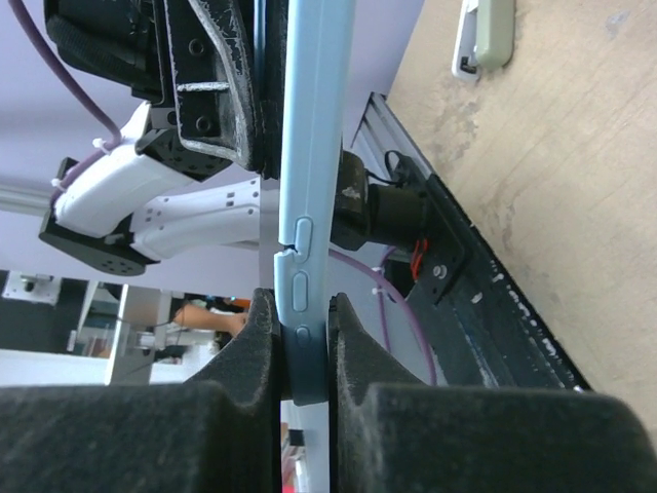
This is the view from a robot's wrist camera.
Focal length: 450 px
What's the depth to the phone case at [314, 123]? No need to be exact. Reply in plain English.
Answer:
84 mm or so.
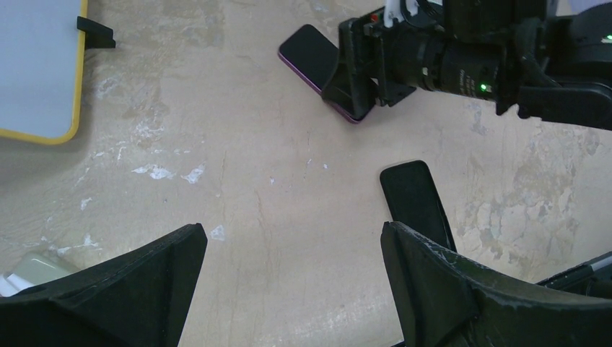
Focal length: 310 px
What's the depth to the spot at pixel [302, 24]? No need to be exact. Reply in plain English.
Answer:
426 mm or so.
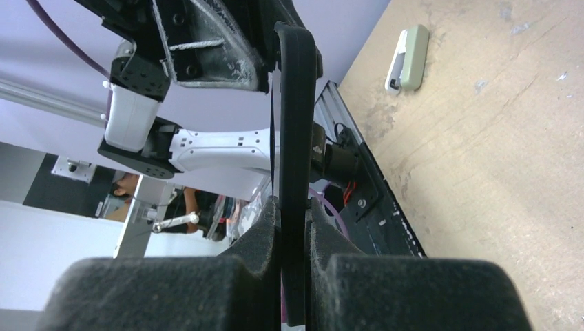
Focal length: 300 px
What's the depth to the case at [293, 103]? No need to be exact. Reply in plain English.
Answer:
101 mm or so.
